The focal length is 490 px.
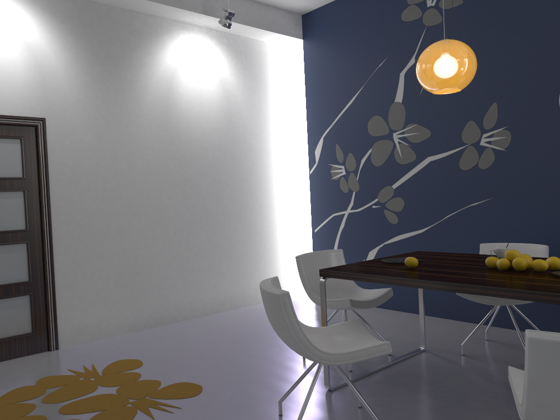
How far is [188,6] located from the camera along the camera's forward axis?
4.99 m

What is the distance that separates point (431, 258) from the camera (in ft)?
11.1

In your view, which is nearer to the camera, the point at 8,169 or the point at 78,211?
the point at 8,169

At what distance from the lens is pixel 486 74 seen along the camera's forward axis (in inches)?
172

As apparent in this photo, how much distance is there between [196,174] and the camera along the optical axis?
537 centimetres

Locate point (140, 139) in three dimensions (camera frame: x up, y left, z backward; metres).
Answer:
(0.71, 1.40, -4.94)

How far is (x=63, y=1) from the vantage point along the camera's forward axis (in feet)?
14.7

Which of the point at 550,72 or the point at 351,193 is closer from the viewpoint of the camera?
the point at 550,72

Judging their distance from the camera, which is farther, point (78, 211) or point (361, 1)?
point (361, 1)

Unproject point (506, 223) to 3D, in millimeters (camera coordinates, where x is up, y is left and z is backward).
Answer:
(-117, -1985, -4305)

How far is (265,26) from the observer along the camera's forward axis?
567 centimetres

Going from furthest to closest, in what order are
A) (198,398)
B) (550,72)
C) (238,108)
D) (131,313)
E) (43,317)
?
(238,108) > (131,313) > (43,317) > (550,72) > (198,398)

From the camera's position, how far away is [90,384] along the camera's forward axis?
345 cm

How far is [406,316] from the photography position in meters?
4.97

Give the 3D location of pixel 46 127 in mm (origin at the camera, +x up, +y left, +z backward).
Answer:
(730, 2069, -4349)

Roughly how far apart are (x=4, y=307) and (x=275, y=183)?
10.6ft

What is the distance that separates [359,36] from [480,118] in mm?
1728

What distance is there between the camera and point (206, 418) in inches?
111

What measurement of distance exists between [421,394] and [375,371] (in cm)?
46

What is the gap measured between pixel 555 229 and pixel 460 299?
3.57 feet

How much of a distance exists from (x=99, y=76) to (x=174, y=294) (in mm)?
2301

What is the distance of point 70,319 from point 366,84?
3.81 m

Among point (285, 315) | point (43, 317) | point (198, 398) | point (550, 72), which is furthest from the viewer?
point (43, 317)
